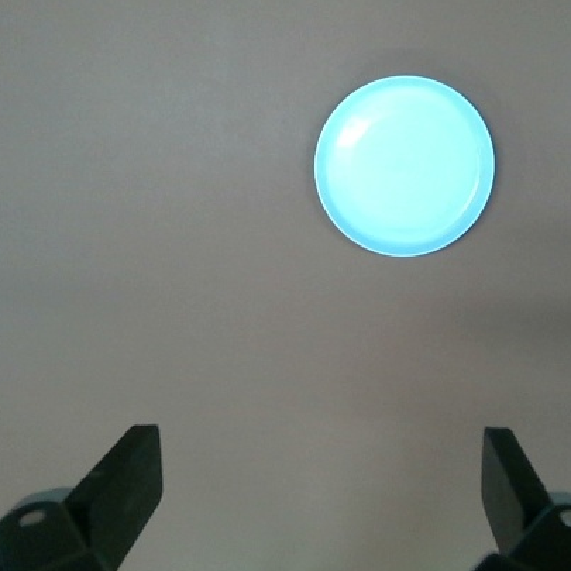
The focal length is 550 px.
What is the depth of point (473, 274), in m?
0.593
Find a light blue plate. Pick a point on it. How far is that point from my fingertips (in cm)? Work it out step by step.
Where the fingertips would meet: at (321, 458), depth ≈ 16.4 cm
Light blue plate: at (405, 160), depth ≈ 57.5 cm
Ahead = object depth − fingertip depth = 57.5 − 16.4 = 41.1 cm
Right of the fingertips ≈ 6.3 cm
Down from the fingertips ≈ -15.8 cm
Straight-line distance = √(ahead² + right² + down²) = √(41.1² + 6.3² + (-15.8)²) = 44.5 cm
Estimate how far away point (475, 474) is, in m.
0.629
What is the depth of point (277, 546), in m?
0.675
